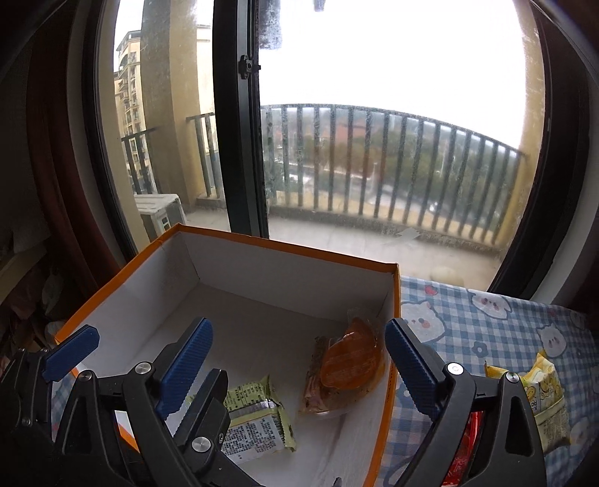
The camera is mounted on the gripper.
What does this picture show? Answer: Black gripper arms with blue pads reach over an open white box with orange edges holding packaged items, on a blue checked cloth by a window overlooking a balcony.
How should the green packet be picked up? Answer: Gently, without crushing it.
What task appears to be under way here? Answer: Packaged snacks seem to be being moved into or out of an open box.
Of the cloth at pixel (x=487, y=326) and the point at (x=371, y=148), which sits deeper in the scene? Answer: The point at (x=371, y=148).
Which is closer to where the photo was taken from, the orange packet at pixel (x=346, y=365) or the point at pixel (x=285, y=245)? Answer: The orange packet.
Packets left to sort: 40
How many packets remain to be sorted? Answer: 40 packets
